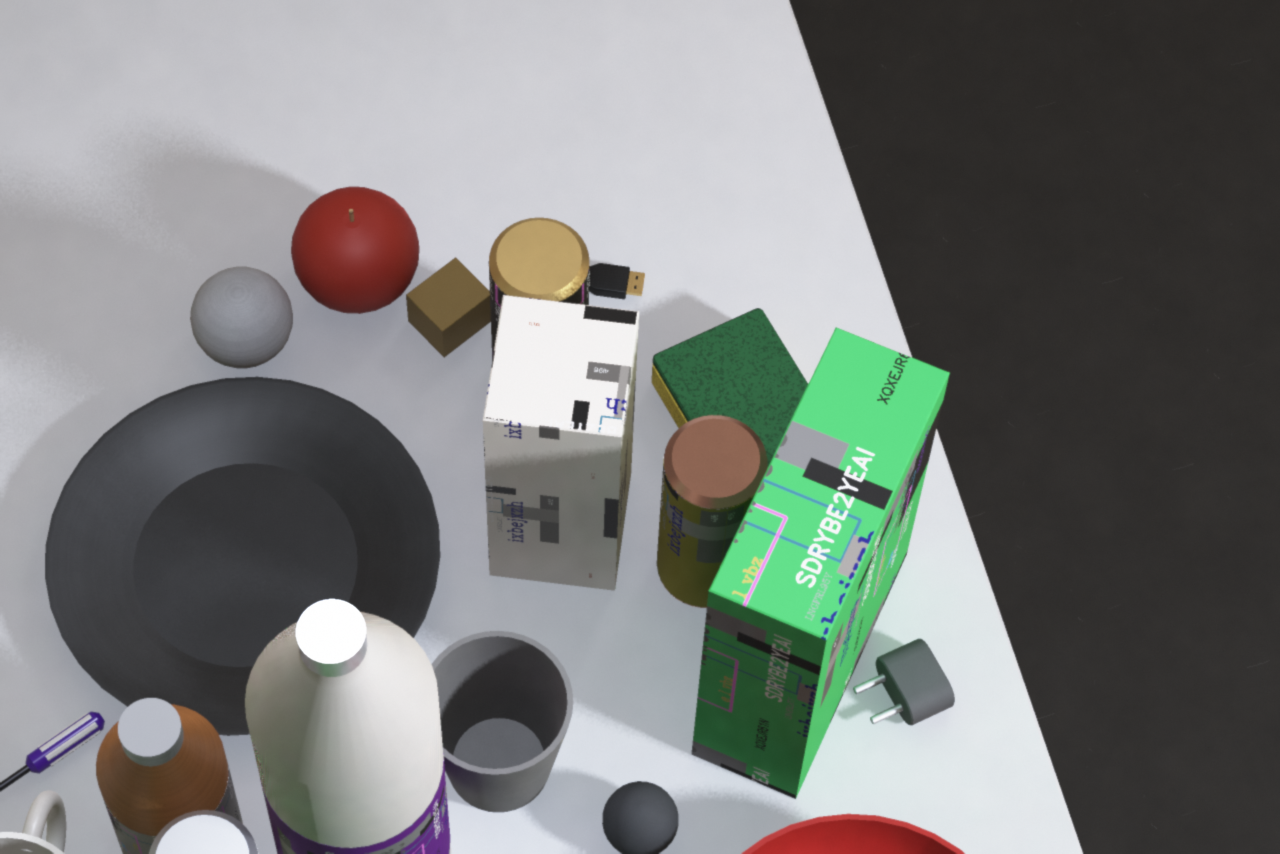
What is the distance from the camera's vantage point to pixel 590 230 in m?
1.85

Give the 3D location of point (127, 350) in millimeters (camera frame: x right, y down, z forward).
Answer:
(-288, -43, 1806)

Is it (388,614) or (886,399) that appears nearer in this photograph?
(886,399)

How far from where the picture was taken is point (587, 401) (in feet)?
5.21

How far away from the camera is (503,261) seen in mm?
1684

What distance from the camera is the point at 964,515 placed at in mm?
1773

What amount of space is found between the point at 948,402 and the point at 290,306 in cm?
90.4

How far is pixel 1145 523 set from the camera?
8.285ft

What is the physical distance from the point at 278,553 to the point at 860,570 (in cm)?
37.2

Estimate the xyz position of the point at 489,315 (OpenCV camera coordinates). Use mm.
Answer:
(-85, -63, 1812)

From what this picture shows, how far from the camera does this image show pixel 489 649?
5.407 feet

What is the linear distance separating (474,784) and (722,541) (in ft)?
0.59

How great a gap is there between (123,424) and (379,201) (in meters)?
0.19

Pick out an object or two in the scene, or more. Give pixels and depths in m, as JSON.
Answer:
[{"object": "box", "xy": [814, 561], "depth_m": 1.521}, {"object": "ball", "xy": [640, 818], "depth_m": 1.647}]

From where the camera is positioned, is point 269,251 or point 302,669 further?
point 269,251

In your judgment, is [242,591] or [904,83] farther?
[904,83]

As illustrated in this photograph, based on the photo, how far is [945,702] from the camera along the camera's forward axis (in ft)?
5.59

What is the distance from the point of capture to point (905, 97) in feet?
8.86
